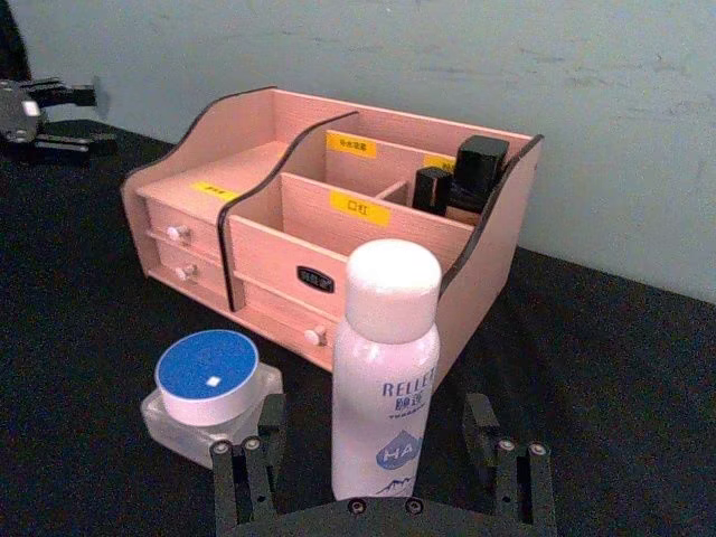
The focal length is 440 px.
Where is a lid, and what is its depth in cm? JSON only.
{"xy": [394, 273], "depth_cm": 15.5}
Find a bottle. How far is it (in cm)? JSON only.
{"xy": [386, 349], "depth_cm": 16.3}
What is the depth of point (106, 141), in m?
0.377
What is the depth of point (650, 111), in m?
0.367
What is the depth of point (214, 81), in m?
0.620
